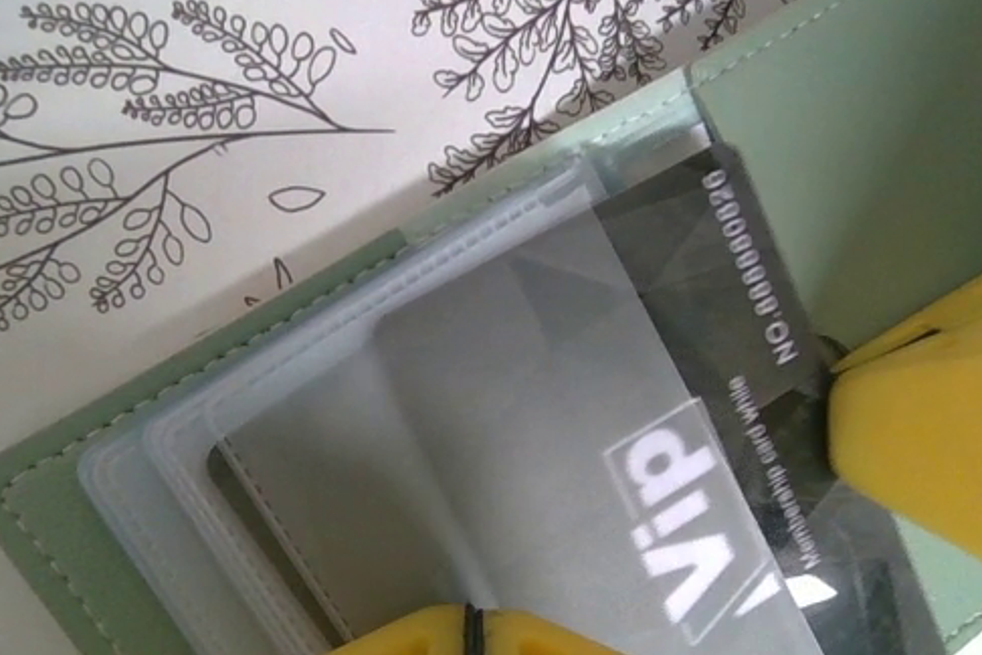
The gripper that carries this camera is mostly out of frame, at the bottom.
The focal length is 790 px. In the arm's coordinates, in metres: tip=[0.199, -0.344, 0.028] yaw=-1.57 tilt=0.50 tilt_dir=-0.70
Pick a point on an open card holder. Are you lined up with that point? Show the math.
Open card holder: at (906, 118)
Going straight down, the gripper lands at: (435, 604)
Error right in the image ≈ 0.069 m
Error up in the image ≈ 0.067 m
Image right, in the arm's axes = (cos(yaw), sin(yaw)) = (cos(-1.57), sin(-1.57)) = (0.001, -1.000)
Image up, in the arm's axes = (-sin(yaw), cos(yaw)) = (1.000, 0.001)
Move = error right * image right + error up * image up = 0.069 * (0.001, -1.000) + 0.067 * (1.000, 0.001) = (0.067, -0.069) m
New position = tip + move = (0.199, -0.344) + (0.067, -0.069) = (0.266, -0.413) m
Length of the move = sqrt(0.067^2 + (-0.069)^2) = 0.096 m
Lined up (within 0.02 m)? 0.096 >= 0.02, so no
